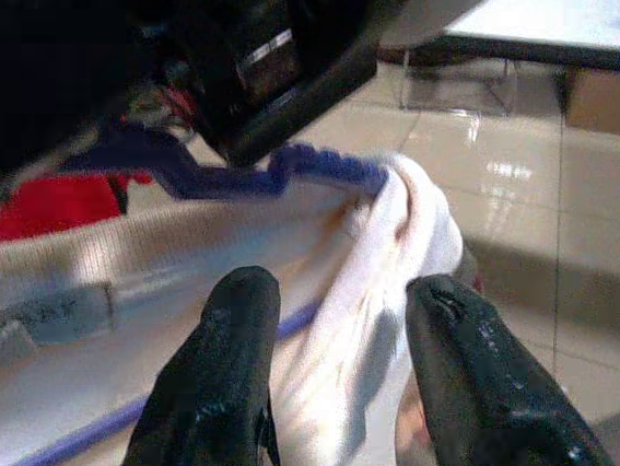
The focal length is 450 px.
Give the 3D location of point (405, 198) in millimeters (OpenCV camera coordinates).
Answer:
(32, -12, 151)

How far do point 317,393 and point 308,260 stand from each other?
43 mm

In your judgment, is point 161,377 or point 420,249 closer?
point 161,377

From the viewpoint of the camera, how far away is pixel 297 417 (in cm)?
11.1

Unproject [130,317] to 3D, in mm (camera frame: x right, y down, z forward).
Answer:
(-48, 23, 121)

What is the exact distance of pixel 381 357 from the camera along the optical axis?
12.2 cm

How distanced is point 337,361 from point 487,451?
0.202 feet

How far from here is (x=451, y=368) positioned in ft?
0.245

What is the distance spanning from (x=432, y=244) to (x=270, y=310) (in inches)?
2.73

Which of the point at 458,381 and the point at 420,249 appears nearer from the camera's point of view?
the point at 458,381

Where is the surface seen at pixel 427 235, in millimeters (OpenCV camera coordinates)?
(35, 1, 135)

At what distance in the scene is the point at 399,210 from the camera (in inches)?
5.58

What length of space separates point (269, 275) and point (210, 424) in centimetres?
3.6

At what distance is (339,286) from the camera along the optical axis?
12.9 cm

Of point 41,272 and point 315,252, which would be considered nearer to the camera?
point 41,272

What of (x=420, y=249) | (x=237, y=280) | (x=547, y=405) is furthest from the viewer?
(x=420, y=249)

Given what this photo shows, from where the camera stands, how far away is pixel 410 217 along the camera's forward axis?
14.1 centimetres

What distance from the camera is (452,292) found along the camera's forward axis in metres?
0.083

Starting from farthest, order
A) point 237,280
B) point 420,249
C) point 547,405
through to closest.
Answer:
point 420,249 → point 237,280 → point 547,405

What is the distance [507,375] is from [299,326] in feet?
0.227

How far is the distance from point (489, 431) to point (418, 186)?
0.103 m

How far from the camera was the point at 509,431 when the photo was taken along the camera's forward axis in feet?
0.202

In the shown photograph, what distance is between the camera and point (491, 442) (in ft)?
0.206
